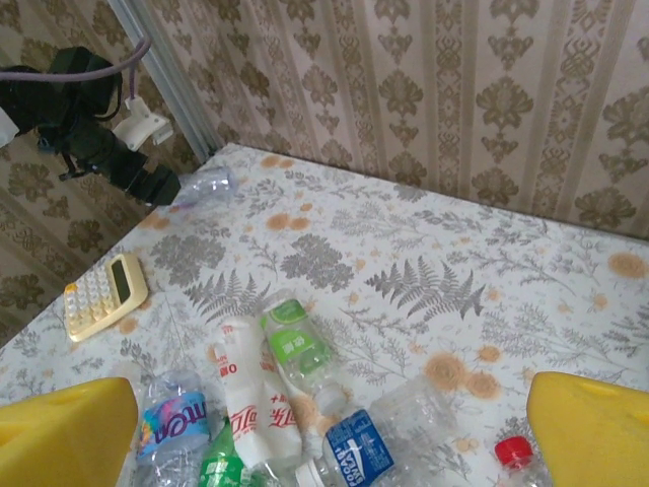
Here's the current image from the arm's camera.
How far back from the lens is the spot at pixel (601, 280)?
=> 48.0 centimeters
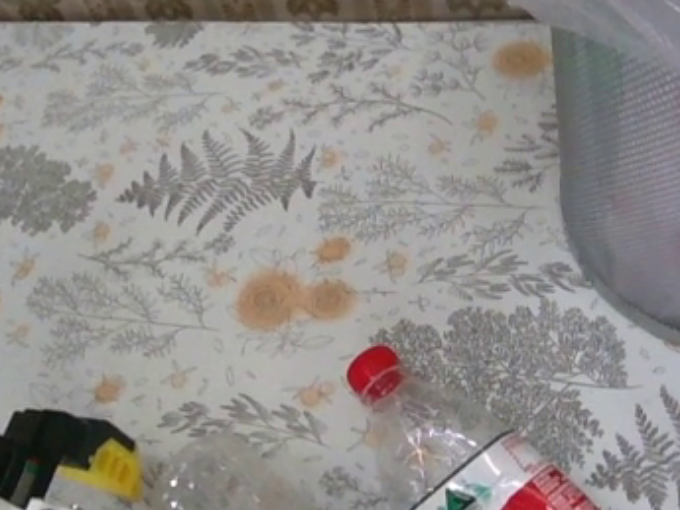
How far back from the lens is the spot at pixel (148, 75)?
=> 66.7 centimeters
